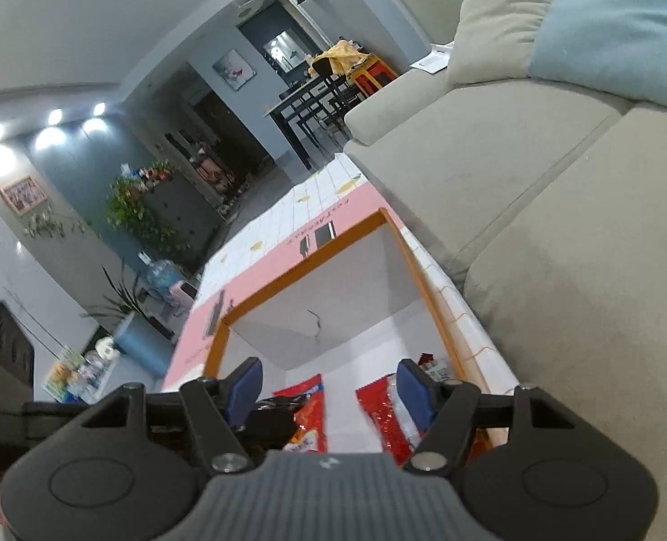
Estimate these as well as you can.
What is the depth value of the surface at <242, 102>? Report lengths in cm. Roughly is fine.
451 cm.

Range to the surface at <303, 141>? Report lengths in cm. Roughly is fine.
414 cm.

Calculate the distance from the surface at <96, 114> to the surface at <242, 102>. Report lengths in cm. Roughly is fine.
217 cm.

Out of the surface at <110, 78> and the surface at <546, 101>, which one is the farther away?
The surface at <110, 78>.

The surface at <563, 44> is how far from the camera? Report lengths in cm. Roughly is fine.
39 cm.

